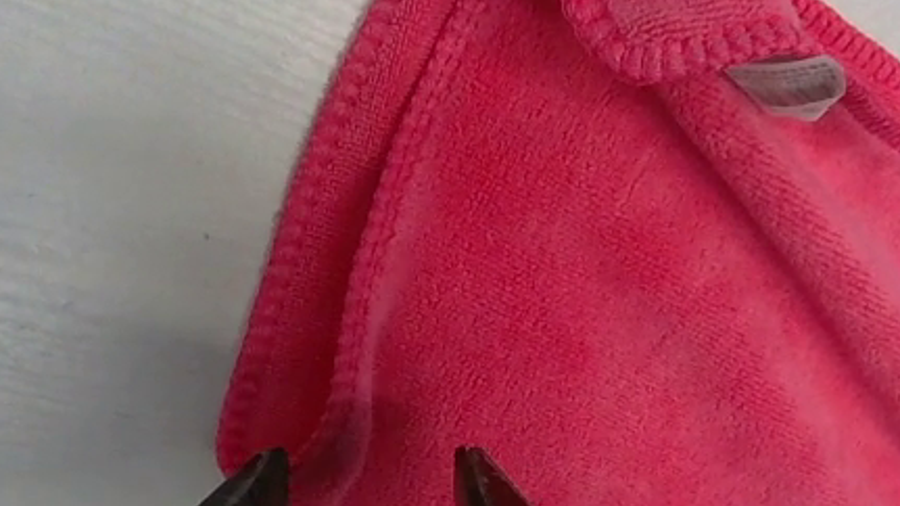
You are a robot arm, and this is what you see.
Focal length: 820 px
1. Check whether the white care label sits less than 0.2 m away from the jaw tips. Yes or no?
yes
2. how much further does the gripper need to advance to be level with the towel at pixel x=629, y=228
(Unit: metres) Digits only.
0.043
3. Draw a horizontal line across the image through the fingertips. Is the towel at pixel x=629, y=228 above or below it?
above
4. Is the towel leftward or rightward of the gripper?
right
